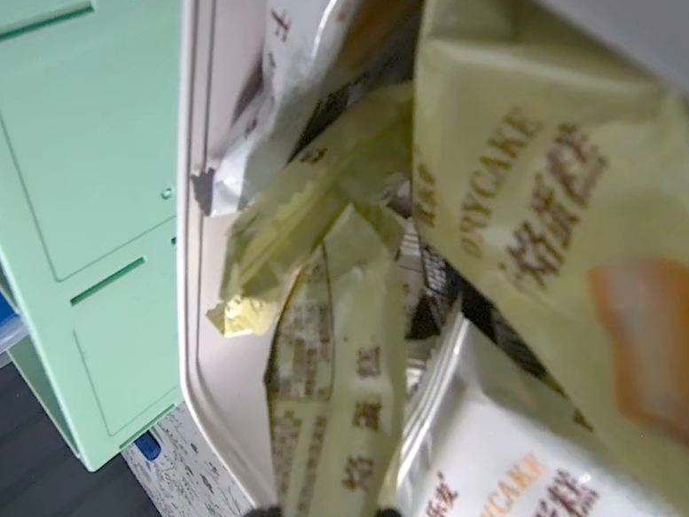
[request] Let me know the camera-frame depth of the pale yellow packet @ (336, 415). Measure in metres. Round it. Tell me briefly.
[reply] Close to 0.09 metres.
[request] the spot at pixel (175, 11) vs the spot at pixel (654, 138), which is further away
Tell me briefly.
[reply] The spot at pixel (175, 11) is farther.
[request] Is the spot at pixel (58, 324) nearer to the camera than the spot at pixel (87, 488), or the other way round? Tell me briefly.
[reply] The closer one is the spot at pixel (58, 324).
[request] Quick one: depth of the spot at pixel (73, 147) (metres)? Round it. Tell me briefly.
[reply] Approximately 0.15 metres.
